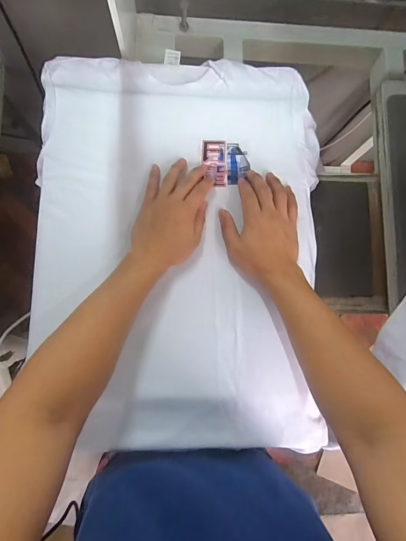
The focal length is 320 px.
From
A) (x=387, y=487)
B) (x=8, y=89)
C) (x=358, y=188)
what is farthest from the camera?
(x=8, y=89)

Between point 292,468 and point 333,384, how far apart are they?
1.279 meters

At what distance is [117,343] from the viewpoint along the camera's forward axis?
37.1 cm

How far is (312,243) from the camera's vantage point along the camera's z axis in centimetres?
50.4

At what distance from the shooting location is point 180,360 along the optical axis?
0.465 m

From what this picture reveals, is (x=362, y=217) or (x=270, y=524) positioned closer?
(x=270, y=524)

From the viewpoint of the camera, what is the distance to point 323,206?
60.7 centimetres

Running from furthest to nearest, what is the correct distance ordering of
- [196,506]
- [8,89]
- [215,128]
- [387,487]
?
[8,89]
[215,128]
[196,506]
[387,487]

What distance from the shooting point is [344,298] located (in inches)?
23.17

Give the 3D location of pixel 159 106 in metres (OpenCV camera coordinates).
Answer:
(-0.071, -0.266, 0.511)

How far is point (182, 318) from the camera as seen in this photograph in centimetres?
47.3

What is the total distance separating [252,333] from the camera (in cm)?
47.4

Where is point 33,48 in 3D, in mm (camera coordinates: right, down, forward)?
(-412, -541, 769)

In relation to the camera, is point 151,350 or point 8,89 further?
point 8,89

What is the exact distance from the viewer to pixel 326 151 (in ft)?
4.817

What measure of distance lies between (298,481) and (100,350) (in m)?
1.368

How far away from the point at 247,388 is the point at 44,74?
596 millimetres

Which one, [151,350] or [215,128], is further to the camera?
[215,128]

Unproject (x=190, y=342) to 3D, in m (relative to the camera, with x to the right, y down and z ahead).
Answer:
(-0.018, 0.108, 0.469)

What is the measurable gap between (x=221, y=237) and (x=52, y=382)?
29.6cm

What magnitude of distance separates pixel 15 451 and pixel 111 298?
0.172m

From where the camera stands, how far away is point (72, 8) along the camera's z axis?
0.762 meters

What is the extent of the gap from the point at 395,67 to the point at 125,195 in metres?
0.662
